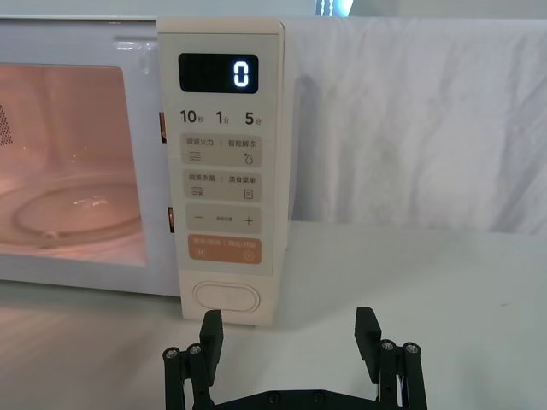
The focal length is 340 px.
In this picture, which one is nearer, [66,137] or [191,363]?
[191,363]

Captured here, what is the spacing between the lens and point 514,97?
0.512 m

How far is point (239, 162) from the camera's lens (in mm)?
241

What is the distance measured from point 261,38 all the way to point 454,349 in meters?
0.298

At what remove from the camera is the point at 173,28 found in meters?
0.213

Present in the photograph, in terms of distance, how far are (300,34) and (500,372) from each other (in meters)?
0.489

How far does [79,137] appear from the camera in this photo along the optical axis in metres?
0.437

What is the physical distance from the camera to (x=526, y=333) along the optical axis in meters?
0.316

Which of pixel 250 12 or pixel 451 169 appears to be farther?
pixel 250 12

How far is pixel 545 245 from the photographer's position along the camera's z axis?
478 mm

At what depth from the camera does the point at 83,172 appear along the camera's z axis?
1.495ft

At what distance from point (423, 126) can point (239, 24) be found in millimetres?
426

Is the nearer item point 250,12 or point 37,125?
point 37,125

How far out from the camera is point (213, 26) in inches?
8.31

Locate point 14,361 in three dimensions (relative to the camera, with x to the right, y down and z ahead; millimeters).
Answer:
(-207, 124, 267)

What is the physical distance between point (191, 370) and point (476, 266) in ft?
1.314

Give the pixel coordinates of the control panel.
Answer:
[226,299]

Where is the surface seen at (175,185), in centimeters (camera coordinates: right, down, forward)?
(-7.3, -1.6, 25.3)
